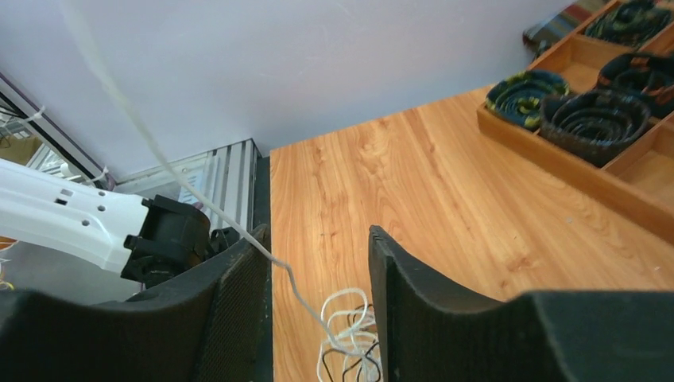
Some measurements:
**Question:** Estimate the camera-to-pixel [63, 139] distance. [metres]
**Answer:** About 0.577 metres.

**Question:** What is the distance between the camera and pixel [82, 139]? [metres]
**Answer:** About 0.603 metres.

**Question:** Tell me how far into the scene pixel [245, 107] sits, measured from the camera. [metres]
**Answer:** About 0.604 metres.

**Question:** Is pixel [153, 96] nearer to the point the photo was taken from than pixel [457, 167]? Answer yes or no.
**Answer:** No.

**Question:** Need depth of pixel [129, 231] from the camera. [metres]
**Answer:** About 0.314 metres.

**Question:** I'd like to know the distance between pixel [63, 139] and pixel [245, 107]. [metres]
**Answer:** About 0.311 metres.

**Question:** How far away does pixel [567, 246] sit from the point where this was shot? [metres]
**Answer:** About 0.364 metres.

